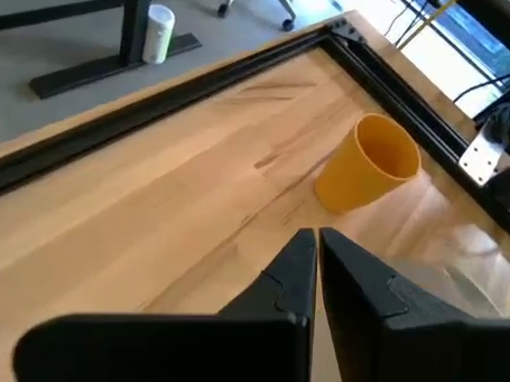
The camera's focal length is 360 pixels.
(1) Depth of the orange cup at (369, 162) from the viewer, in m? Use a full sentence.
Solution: From where the picture was taken, the orange cup at (369, 162) is about 0.335 m away.
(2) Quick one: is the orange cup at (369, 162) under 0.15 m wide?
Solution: yes
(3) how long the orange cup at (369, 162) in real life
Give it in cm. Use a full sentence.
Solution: The object referred to as the orange cup at (369, 162) is roughly 12.3 cm long.
